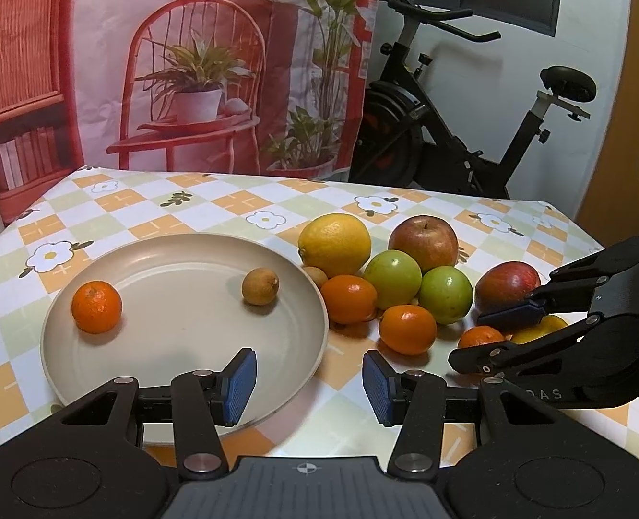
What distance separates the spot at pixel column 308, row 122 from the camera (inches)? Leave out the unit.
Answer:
44.8
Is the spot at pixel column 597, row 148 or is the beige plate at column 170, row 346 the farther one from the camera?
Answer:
spot at pixel column 597, row 148
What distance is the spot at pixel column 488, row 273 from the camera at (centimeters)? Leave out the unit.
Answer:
27.4
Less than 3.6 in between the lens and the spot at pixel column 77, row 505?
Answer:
Yes
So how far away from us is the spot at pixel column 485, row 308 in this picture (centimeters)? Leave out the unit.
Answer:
26.6
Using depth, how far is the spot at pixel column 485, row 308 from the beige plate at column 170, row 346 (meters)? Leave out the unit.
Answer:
0.238
